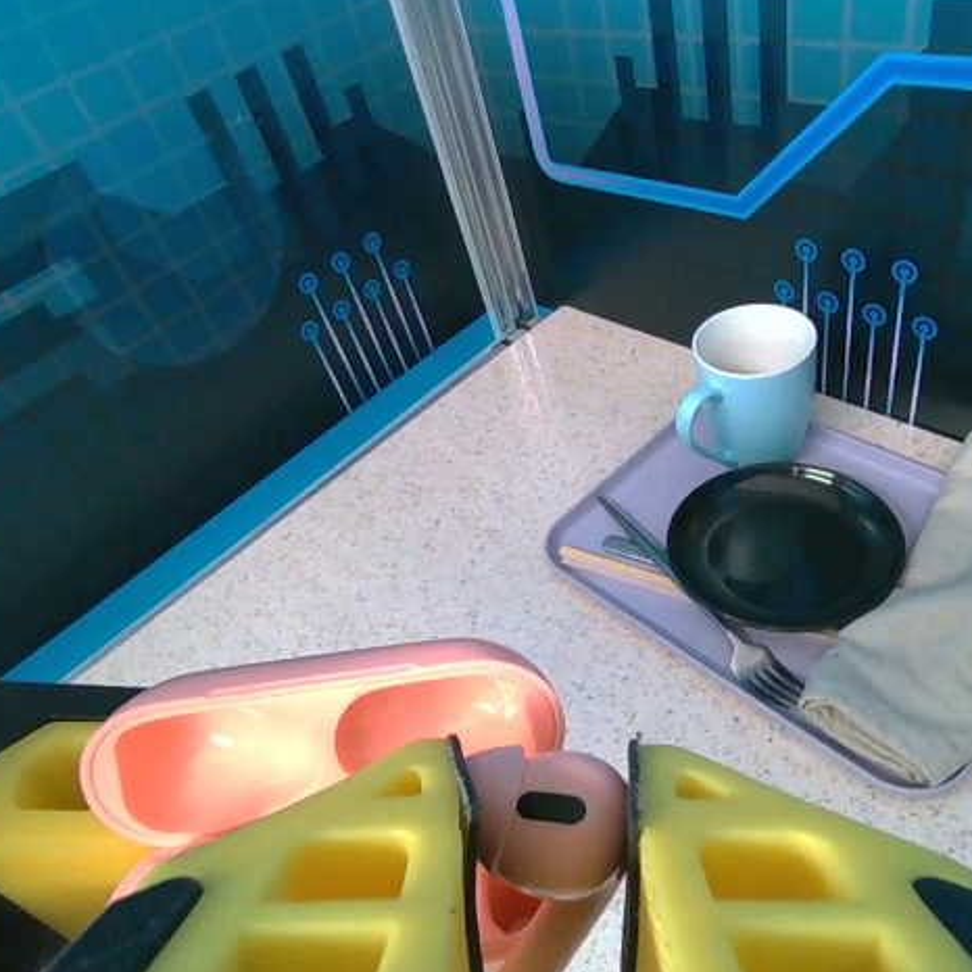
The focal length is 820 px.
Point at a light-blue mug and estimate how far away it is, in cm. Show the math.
Position in the image: (754, 353)
Opposite edges: (733, 466), (768, 305)
Apparent size = sqrt((768 - 733)**2 + (466 - 305)**2) = 165 px
Physical size ~ 11.6 cm
Depth = focal length * physical size / apparent size = 820 * 11.6 / 165 = 57.6 cm
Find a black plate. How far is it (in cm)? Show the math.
Position in the image: (785, 547)
Opposite edges: (666, 547), (906, 547)
Apparent size = 906 - 666 = 240 px
Physical size ~ 15.0 cm
Depth = focal length * physical size / apparent size = 820 * 15.0 / 240 = 51.2 cm
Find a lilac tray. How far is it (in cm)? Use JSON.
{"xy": [666, 470], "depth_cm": 62.9}
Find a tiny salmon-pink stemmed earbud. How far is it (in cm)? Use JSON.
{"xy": [549, 808], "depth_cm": 8.2}
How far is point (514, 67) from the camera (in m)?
0.685
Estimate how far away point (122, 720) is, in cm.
9.5
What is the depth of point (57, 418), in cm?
61.0
